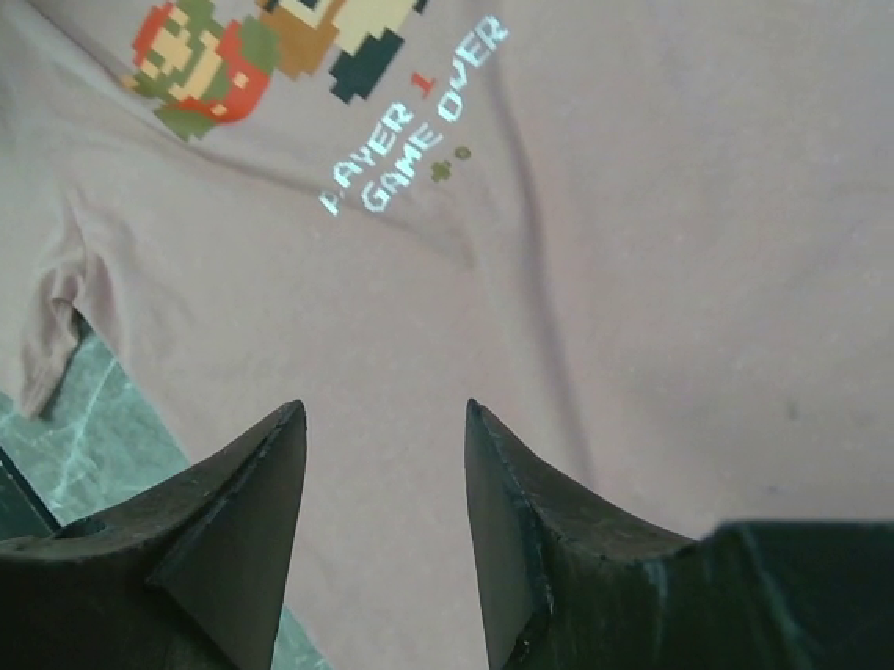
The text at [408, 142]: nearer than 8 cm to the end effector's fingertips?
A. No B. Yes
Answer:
A. No
